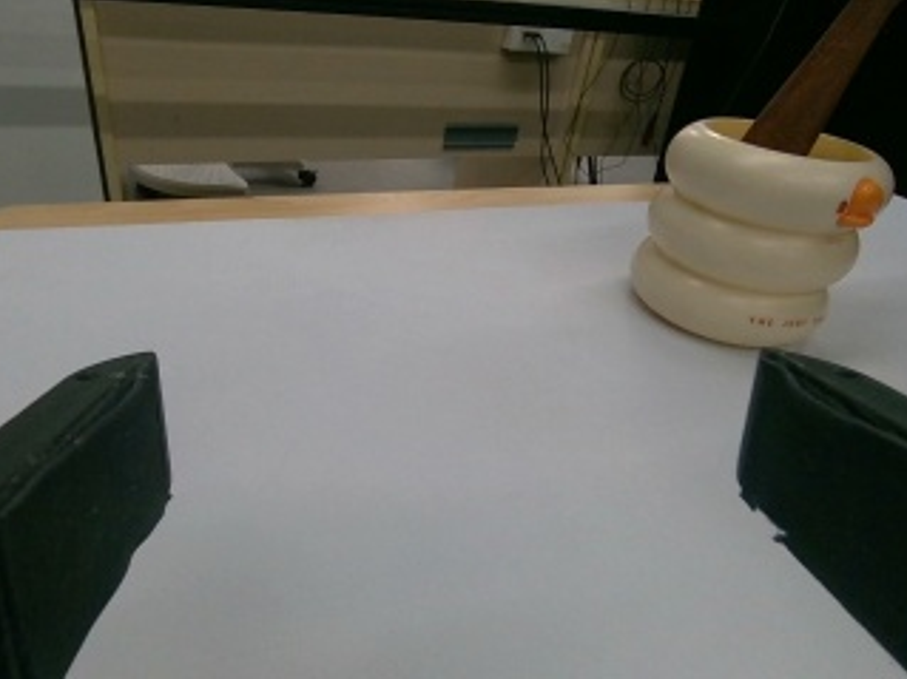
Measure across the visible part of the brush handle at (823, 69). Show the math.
Physical size ≈ 2.3 cm
Endpoints: (806, 57), (845, 85)
Apparent size = √((845 - 806)² + (85 - 57)²) = 48 px
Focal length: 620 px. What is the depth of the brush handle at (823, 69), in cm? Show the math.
Depth = focal length × physical size / apparent size = 620 × 2.3 / 48 = 29.7 cm
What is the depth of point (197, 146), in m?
1.368
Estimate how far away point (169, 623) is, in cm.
17.0
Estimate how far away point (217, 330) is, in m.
0.295
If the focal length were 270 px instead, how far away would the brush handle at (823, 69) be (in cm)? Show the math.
Depth = focal length × physical size / apparent size = 270 × 2.3 / 48 = 12.9 cm
